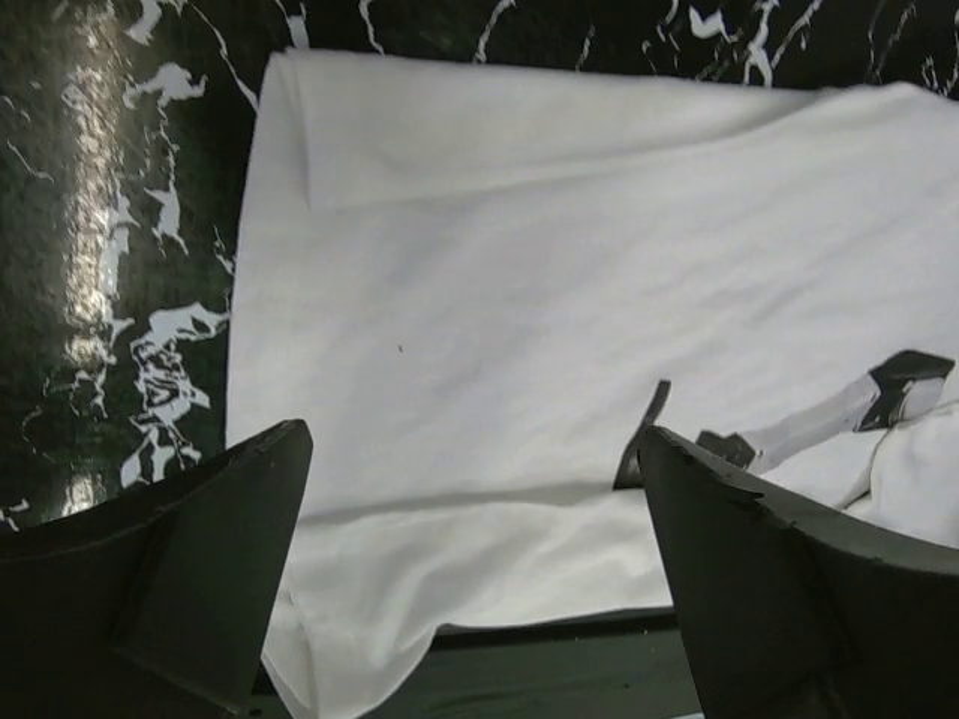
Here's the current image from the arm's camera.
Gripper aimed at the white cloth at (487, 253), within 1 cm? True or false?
false
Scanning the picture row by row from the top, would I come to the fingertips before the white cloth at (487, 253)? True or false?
false
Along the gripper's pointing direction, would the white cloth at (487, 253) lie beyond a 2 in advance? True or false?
true
